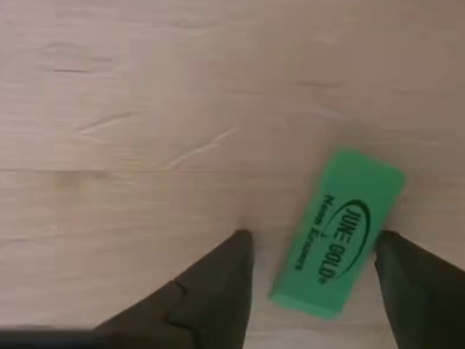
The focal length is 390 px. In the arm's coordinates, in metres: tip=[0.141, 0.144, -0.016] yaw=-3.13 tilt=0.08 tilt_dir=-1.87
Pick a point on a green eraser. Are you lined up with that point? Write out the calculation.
Green eraser: at (337, 233)
Spot straight below the gripper: (318, 244)
Error right in the picture: about 0.004 m
Error up in the picture: about 0.006 m
Picture right, in the arm's axes = (cos(yaw), sin(yaw)) = (cos(-3.13), sin(-3.13)) = (-1.000, -0.012)
Picture up, in the arm's axes = (-sin(yaw), cos(yaw)) = (0.012, -1.000)
Move = error right * picture right + error up * picture up = 0.004 * (-1.000, -0.012) + 0.006 * (0.012, -1.000) = (-0.004, -0.006) m
Goal = tip + move = (0.141, 0.144) + (-0.004, -0.006) = (0.137, 0.138) m
Length of the move = sqrt((-0.004)^2 + (-0.006)^2) = 0.007 m
Lined up (within 0.02 m)? 0.007 < 0.02, so yes
